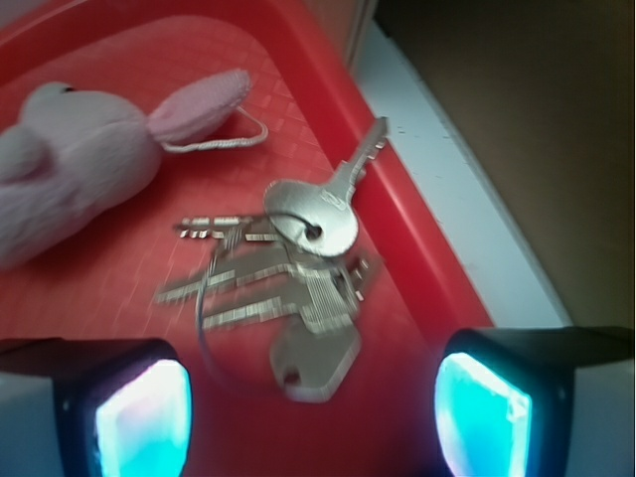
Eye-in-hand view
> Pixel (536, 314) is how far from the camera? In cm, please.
12.9 centimetres.
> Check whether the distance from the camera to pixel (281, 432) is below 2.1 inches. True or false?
False.
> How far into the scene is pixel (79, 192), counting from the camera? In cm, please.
8.5 centimetres.
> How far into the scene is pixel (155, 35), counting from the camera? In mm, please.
134 millimetres.
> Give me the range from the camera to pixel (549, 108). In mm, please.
104 millimetres.
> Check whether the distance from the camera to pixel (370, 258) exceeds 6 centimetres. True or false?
True.
